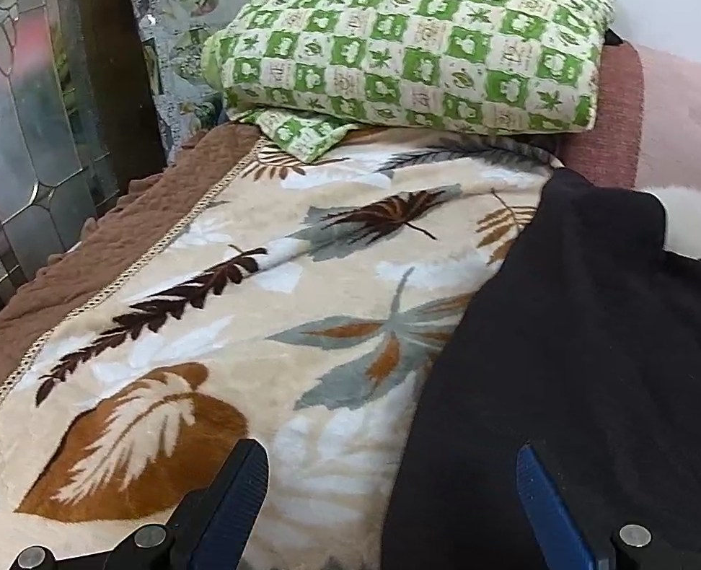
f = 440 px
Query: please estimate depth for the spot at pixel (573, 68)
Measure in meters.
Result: 0.362 m
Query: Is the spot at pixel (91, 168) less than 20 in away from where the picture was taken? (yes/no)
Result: no
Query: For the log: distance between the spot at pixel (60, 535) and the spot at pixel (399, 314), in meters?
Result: 0.270 m
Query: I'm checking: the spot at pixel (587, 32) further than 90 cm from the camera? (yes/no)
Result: no
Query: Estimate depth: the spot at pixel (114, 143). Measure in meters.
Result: 0.815 m
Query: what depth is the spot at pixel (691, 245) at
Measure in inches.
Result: 9.4 in
